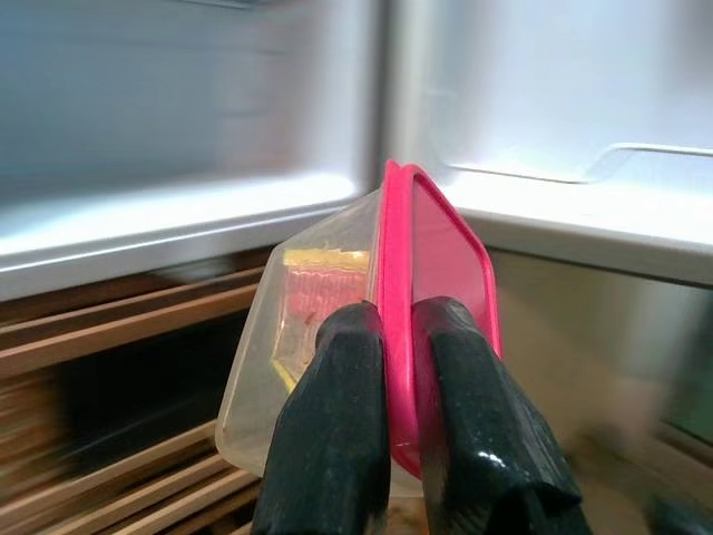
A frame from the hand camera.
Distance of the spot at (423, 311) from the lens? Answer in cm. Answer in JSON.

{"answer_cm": 8.5}

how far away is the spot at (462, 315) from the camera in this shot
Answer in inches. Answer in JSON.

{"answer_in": 3.3}

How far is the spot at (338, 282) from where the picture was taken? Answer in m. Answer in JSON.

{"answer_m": 0.143}

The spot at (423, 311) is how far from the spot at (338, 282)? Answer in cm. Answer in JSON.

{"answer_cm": 6.1}

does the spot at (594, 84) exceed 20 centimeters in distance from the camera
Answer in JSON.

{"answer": true}

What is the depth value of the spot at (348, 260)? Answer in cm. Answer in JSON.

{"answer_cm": 14.4}

